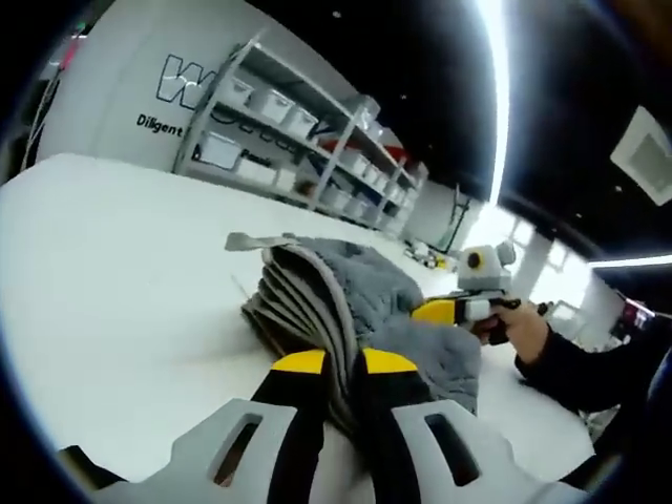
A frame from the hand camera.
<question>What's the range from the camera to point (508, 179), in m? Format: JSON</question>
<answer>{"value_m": 3.535}</answer>
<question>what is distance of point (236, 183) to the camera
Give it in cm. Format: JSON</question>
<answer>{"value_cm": 222.9}</answer>
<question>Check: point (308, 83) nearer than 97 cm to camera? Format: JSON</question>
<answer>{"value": false}</answer>
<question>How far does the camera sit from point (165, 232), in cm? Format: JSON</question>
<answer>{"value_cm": 22.1}</answer>
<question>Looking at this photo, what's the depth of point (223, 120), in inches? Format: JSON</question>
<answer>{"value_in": 69.8}</answer>
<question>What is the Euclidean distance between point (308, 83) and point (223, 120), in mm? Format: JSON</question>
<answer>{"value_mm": 940}</answer>
